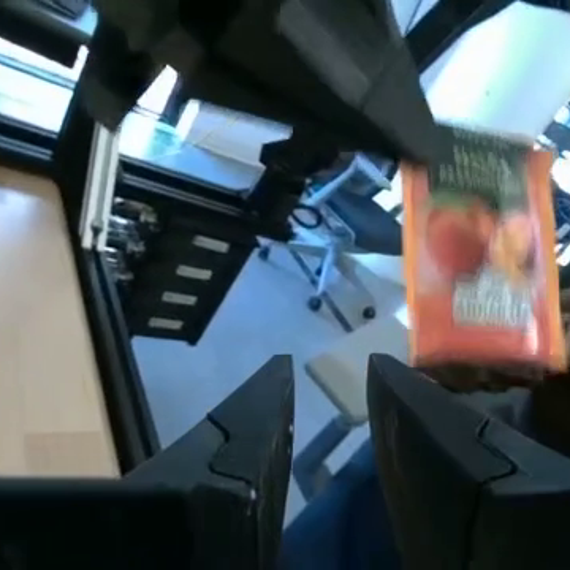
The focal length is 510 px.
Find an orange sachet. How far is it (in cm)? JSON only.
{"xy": [478, 212], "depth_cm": 18.8}
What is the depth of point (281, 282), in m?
2.347
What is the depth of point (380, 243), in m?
2.239
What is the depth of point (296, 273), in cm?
251.5
